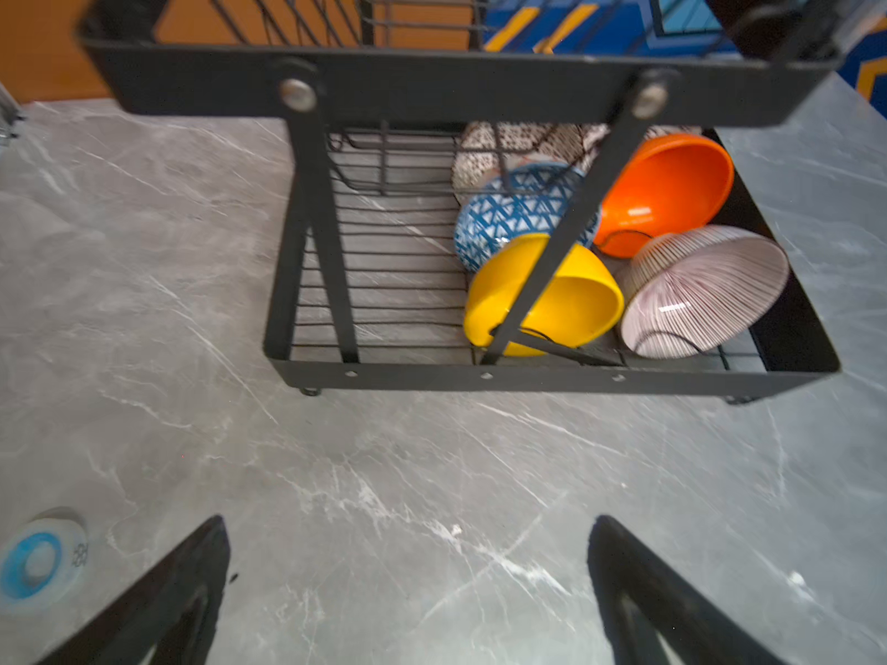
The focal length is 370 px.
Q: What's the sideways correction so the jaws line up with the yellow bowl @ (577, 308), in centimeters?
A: right 12.7 centimeters
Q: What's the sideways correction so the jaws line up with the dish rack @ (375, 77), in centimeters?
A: left 1.0 centimeters
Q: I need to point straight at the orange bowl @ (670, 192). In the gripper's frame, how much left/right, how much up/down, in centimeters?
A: right 24.0 centimeters, then up 3.5 centimeters
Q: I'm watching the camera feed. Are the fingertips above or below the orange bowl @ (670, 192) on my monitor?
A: below
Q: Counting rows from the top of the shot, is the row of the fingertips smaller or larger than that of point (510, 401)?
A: larger
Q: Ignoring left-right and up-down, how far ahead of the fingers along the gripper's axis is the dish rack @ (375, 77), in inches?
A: 2.1 inches
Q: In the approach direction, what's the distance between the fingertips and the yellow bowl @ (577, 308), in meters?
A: 0.201 meters
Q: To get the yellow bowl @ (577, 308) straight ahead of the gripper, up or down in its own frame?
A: down
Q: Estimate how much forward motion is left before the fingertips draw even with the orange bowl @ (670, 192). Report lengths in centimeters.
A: 30.2 centimeters
